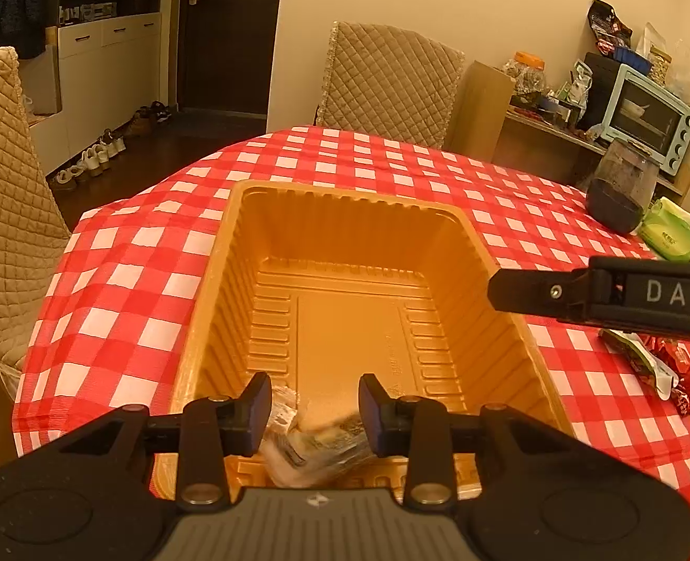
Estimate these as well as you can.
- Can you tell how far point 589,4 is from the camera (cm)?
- 103.9 centimetres
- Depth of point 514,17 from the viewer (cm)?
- 113.7 centimetres
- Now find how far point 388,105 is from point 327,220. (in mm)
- 994 millimetres
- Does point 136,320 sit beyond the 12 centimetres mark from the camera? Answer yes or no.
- yes
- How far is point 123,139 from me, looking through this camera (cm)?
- 231.2 centimetres
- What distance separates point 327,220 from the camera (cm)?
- 35.3 centimetres
